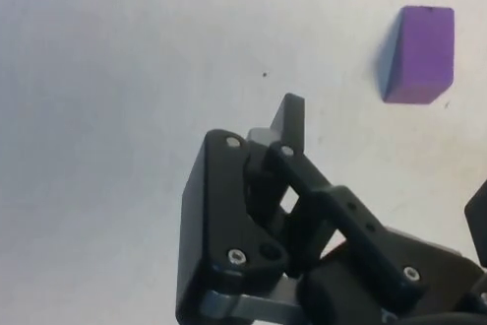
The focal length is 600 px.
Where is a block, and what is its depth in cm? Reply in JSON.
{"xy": [419, 53], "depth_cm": 33.3}
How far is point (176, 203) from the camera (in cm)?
41.1
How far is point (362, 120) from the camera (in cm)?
37.7
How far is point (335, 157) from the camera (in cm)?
39.4
